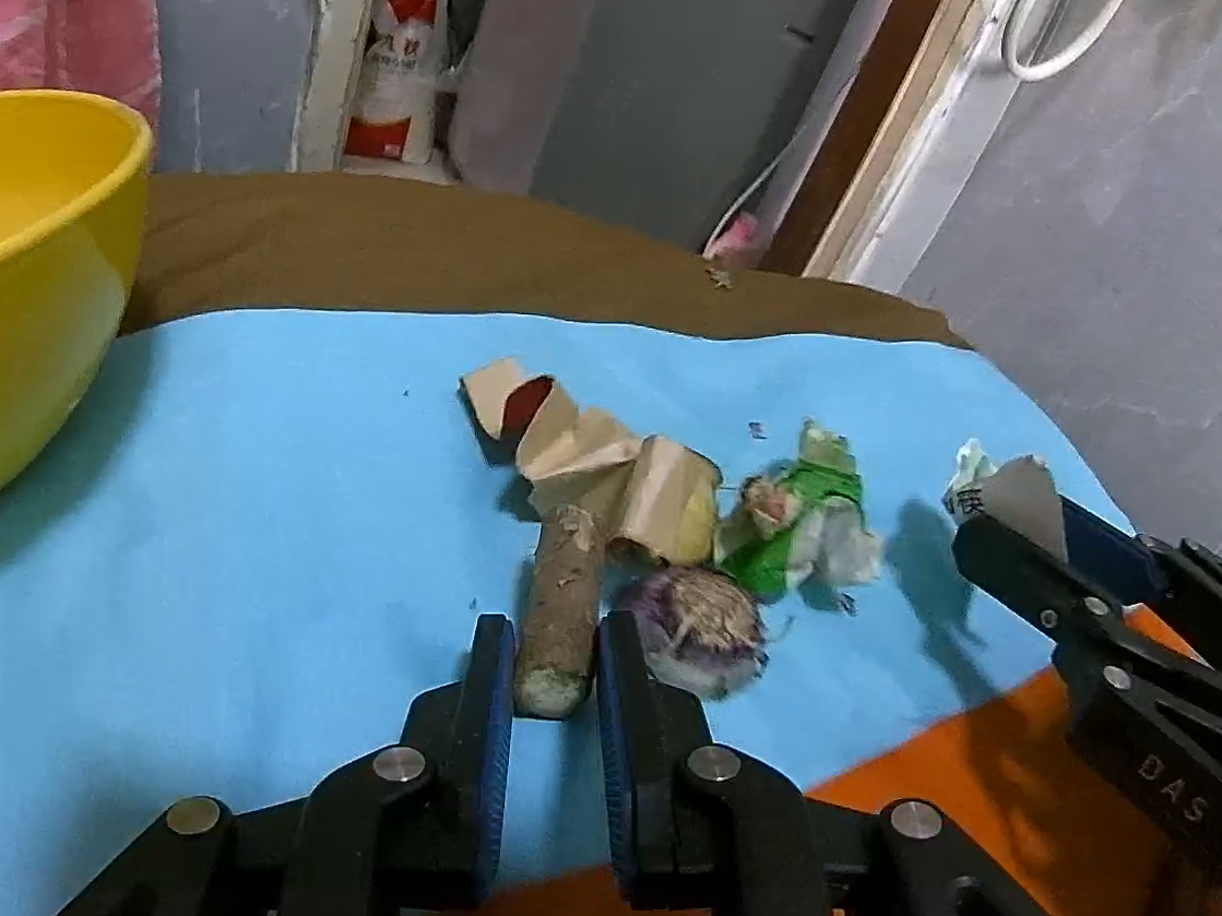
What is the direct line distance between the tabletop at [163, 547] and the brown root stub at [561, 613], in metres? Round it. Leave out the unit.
0.08
